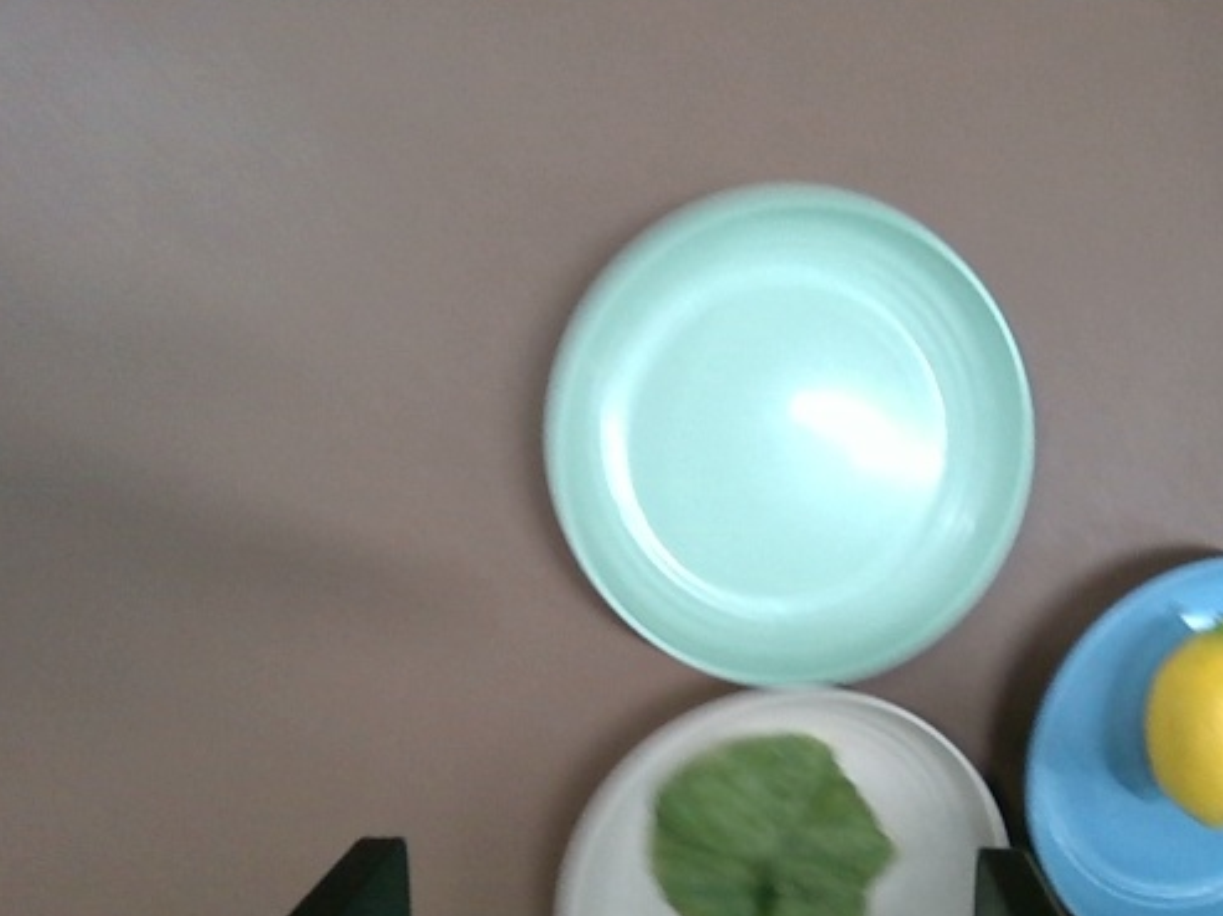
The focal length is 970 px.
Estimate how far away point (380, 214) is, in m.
0.367
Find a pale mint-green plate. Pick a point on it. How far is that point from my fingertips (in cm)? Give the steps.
Where the fingertips would meet: at (694, 893), depth ≈ 16.4 cm
Pale mint-green plate: at (787, 438), depth ≈ 40.0 cm
Forward = object depth − fingertip depth = 40.0 − 16.4 = 23.6 cm
Right of the fingertips ≈ 2.4 cm
Down from the fingertips ≈ -10.0 cm
Straight-line distance = √(forward² + right² + down²) = √(23.6² + 2.4² + (-10.0)²) = 25.7 cm
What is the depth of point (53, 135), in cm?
34.3
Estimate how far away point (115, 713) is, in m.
0.374
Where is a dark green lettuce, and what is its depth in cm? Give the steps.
Position in the image: (772, 852)
Edge pixels: (651, 858), (874, 880)
Size in pixels = √((874 − 651)² + (880 − 858)²) = 224 px
True size ≈ 9.9 cm
Depth = focal length × true size / size in pixels = 970 × 9.9 / 224 = 42.9 cm
